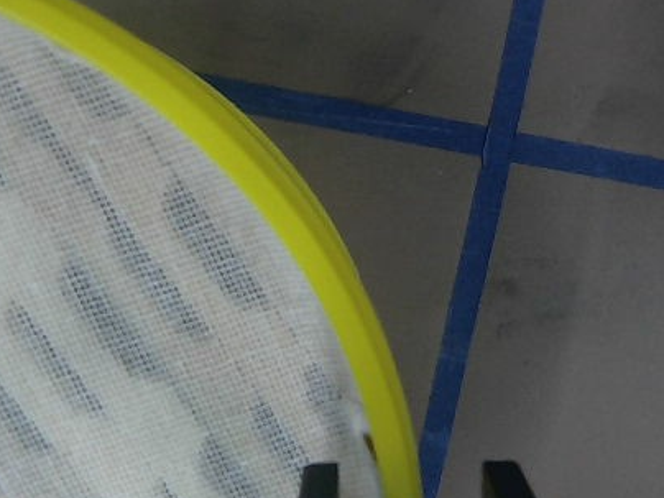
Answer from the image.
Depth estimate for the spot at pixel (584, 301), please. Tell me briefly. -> I'd estimate 10.1 in.
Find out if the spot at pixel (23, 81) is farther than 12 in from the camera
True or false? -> False.
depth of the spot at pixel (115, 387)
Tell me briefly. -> About 6.5 in from the camera.
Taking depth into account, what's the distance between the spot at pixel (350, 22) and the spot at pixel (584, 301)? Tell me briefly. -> Looks like 4.8 in.
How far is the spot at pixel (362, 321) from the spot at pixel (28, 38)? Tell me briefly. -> ~3.4 in
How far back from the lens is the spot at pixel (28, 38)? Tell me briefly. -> 5.9 in from the camera.
